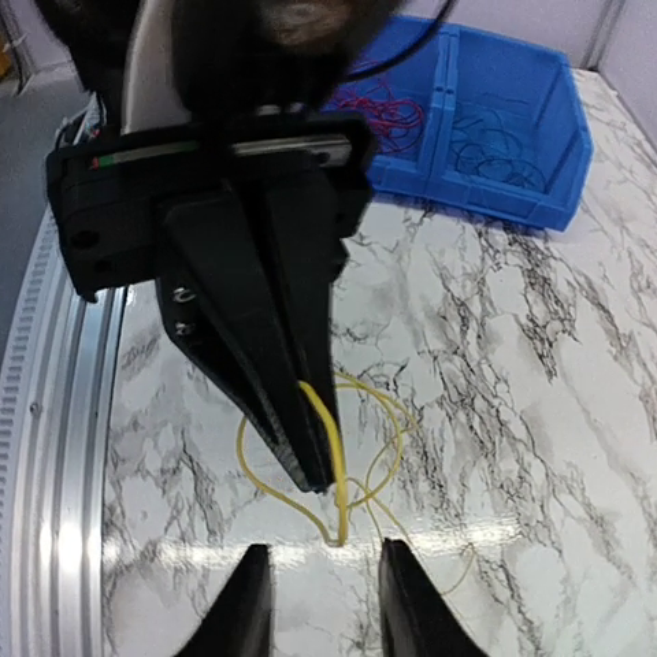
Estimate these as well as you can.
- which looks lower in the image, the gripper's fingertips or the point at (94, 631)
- In the image, the point at (94, 631) appears lower than the gripper's fingertips.
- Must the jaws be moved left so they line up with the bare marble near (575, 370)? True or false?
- false
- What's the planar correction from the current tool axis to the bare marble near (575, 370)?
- It's 9 inches to the right and 5 inches down.
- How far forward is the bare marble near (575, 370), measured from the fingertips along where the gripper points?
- 11 inches ahead.
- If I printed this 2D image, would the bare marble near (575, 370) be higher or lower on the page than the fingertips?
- In the 2D image, the bare marble near (575, 370) appears higher than the fingertips.
